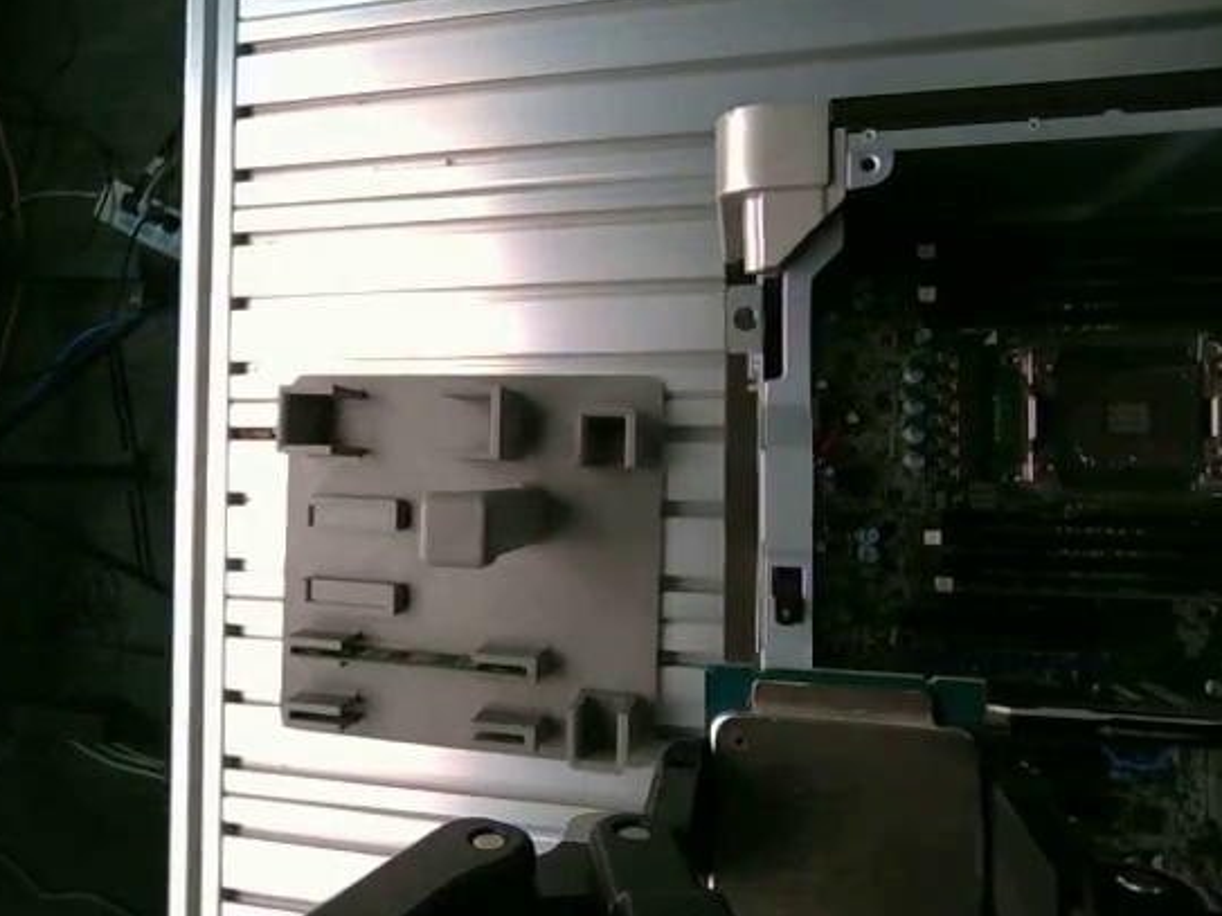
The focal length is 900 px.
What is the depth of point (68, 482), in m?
1.58
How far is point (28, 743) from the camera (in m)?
1.59
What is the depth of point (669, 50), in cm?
42.0
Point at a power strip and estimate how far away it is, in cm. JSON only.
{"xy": [111, 210], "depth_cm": 155.3}
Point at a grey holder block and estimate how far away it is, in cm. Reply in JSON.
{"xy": [471, 530], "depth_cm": 31.3}
